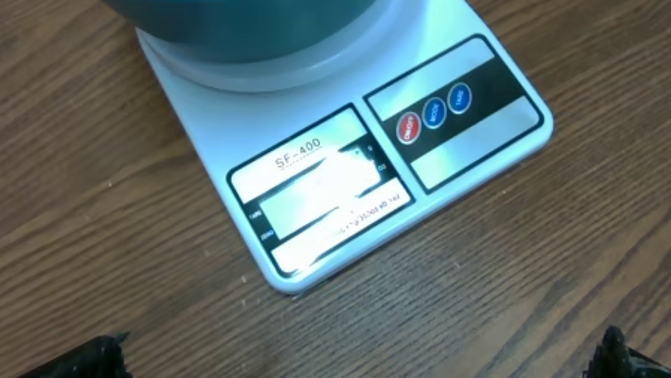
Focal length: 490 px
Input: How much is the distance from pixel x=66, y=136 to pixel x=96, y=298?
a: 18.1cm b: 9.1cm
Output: b: 9.1cm
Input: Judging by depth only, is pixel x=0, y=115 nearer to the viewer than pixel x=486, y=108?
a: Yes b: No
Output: b: No
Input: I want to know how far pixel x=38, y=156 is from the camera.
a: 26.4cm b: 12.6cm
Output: a: 26.4cm
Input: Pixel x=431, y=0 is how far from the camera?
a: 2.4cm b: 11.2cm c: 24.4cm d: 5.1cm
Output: c: 24.4cm
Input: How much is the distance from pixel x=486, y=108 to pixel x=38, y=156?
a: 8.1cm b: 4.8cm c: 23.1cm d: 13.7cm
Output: c: 23.1cm
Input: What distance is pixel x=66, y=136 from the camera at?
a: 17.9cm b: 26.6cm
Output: b: 26.6cm
